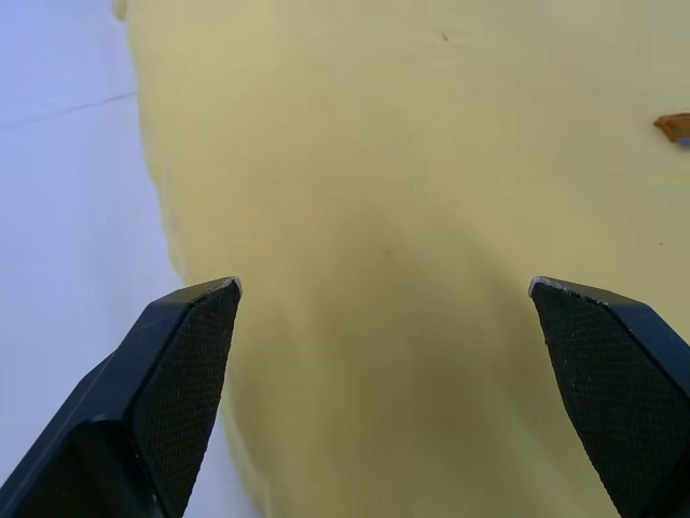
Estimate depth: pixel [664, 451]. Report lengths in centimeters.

6.0 cm

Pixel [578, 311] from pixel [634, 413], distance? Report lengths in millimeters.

22 mm

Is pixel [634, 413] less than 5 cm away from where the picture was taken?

no

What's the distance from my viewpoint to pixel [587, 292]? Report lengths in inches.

3.3 in

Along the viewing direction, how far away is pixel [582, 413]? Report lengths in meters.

0.080 m

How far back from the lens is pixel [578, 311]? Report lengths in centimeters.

8.3 cm

